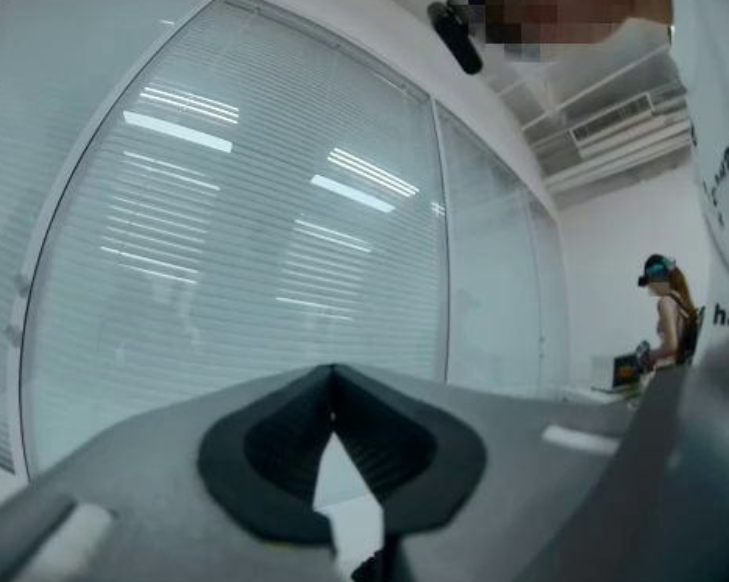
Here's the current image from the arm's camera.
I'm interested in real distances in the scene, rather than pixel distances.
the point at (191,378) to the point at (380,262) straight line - 0.58 metres.
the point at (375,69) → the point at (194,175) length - 1.06 metres.
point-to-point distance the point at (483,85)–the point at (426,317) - 2.78 metres.
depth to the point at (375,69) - 0.87 metres.
